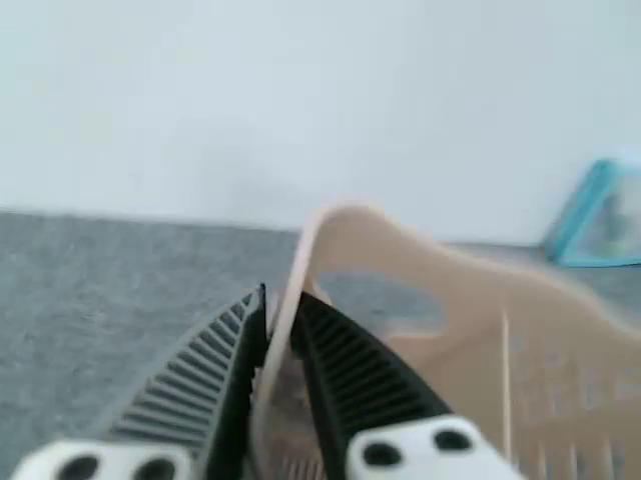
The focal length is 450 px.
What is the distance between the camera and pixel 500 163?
0.45 metres

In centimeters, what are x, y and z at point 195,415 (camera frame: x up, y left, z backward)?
(-3.4, 2.2, -8.6)

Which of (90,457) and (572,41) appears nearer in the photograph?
(90,457)

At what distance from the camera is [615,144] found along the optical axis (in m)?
0.46

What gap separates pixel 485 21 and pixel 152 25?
9.64 inches

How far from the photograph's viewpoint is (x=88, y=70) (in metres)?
0.33

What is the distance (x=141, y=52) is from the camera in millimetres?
326

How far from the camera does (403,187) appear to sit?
451mm

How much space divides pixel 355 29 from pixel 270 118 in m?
0.09

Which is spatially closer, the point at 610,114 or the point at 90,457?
the point at 90,457

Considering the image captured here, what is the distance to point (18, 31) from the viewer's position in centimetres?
30.5

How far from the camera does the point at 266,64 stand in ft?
1.14

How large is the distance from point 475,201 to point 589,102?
0.13m

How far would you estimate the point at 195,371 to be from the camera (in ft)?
0.32

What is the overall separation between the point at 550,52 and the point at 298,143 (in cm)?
22.0

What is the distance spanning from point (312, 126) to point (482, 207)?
0.21 meters

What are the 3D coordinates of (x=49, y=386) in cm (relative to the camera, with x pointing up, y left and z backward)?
(-9.0, 15.8, -27.4)

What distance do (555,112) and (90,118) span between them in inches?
15.72

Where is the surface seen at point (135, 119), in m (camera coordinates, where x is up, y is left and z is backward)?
(0.092, 0.139, -0.359)

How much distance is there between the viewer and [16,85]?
0.33 meters
